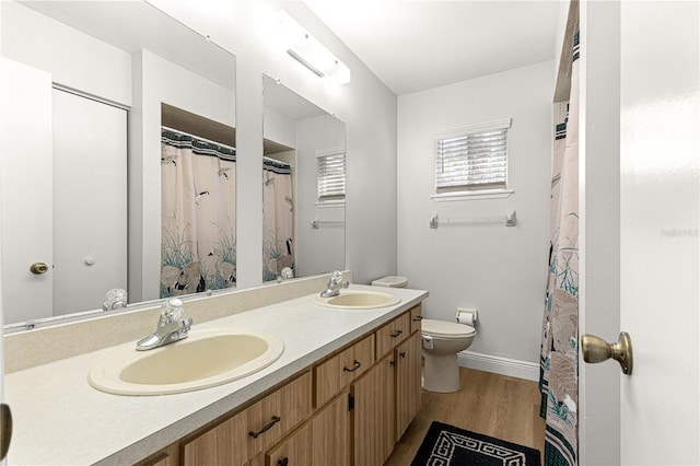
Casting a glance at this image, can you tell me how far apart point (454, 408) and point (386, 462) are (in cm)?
71

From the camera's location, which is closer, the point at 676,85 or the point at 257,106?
the point at 676,85

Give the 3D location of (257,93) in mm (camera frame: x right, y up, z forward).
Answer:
(-458, 691, 1625)

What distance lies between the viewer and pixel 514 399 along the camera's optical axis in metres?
2.28

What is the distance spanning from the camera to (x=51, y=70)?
935 millimetres

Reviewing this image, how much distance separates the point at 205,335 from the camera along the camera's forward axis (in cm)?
111

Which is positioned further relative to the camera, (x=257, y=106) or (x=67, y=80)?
(x=257, y=106)

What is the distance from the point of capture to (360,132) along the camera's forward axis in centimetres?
255

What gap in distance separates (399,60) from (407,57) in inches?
2.7

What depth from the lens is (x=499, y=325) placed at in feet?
8.86

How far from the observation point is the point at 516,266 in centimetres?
263

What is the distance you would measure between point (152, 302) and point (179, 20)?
110cm

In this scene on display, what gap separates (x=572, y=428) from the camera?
3.56ft

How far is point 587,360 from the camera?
584mm

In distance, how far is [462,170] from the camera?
113 inches

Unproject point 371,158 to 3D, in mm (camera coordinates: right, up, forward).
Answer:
(176, 619, 2707)

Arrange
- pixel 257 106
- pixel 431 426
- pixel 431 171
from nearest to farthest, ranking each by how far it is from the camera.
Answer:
pixel 257 106
pixel 431 426
pixel 431 171

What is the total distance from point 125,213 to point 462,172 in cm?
252

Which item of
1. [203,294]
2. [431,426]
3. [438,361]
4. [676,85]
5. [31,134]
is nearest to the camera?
[676,85]

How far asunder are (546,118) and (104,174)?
2821 millimetres

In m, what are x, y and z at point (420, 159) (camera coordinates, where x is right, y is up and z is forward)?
(0.65, 0.68, 3.04)

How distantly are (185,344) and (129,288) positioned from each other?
293mm
